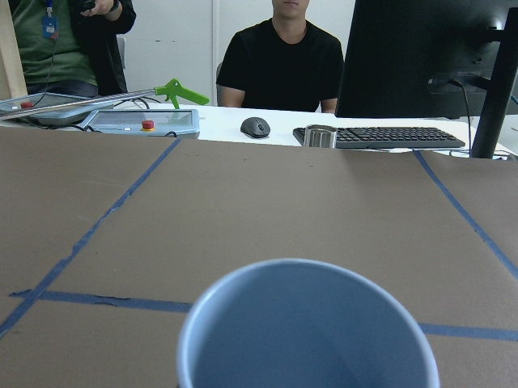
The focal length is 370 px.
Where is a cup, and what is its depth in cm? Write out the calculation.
Location: (320, 137)
Edge pixels: (305, 134), (336, 137)
Apparent size = √((336 - 305)² + (137 - 134)²) = 31 px
Physical size ≈ 5.4 cm
Distance = focal length · physical size / apparent size = 370 · 5.4 / 31 = 64.5 cm
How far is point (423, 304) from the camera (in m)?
0.29
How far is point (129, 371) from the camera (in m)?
0.23
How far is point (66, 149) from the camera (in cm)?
57.0
